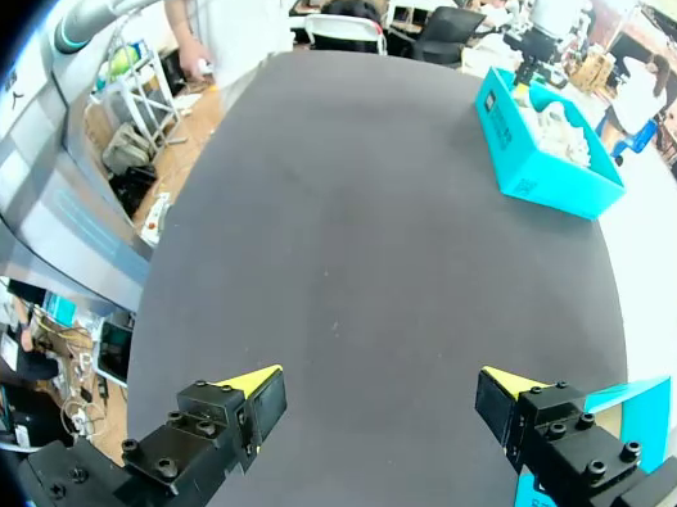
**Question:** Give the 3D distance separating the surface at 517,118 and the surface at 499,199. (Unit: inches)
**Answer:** ~6.9 inches

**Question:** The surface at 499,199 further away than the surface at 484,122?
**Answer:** no

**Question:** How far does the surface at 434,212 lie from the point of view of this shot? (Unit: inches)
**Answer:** Depth: 17.4 inches.

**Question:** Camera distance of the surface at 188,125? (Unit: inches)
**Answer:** I'd estimate 70.0 inches.

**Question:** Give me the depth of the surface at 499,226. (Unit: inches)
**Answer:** That's 17.0 inches.

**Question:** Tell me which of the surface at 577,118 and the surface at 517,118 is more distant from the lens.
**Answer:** The surface at 577,118 is deeper.

